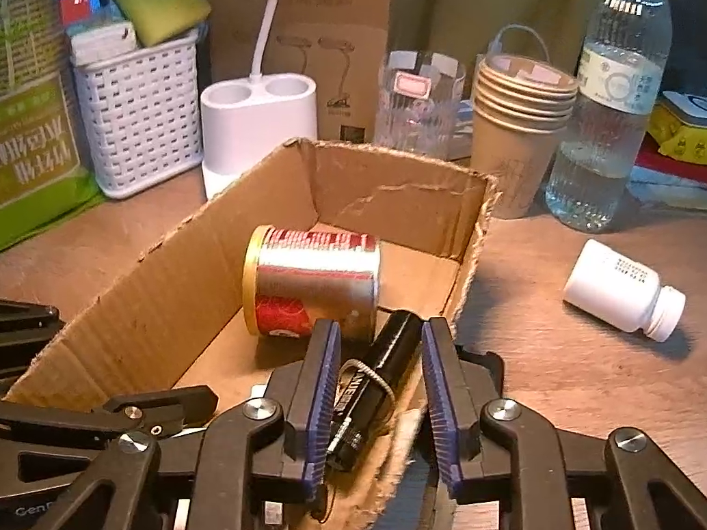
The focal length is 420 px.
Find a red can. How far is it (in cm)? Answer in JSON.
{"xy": [318, 282], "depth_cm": 18.2}
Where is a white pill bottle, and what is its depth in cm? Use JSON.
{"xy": [624, 292], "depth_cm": 21.4}
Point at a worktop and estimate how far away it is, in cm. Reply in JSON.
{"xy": [692, 388], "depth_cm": 19.3}
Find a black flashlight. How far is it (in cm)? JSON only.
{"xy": [386, 367], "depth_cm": 18.2}
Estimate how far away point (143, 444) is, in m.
0.06
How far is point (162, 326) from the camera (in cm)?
17.4
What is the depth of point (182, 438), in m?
0.07
